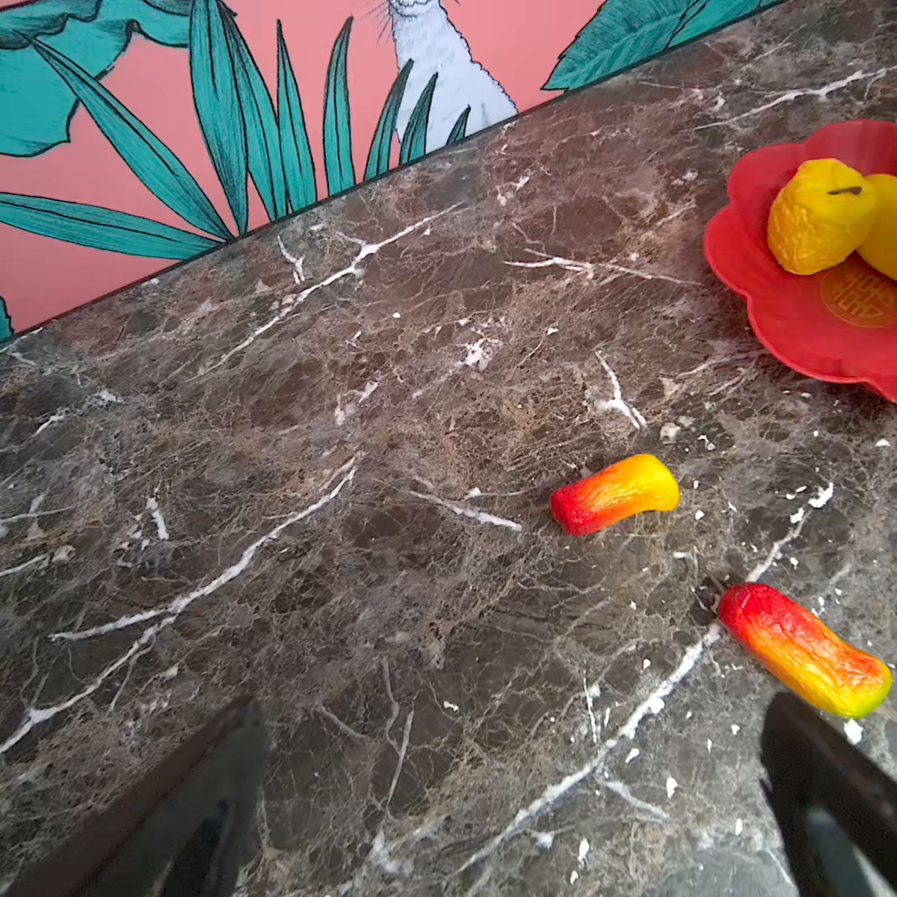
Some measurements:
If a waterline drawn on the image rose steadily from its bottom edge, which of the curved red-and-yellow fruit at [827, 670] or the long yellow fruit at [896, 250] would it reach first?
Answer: the curved red-and-yellow fruit
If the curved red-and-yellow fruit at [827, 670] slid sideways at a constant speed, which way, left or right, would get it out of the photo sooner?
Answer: right
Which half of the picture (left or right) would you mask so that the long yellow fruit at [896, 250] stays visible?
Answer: left
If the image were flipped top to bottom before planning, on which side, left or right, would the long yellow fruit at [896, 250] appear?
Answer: right
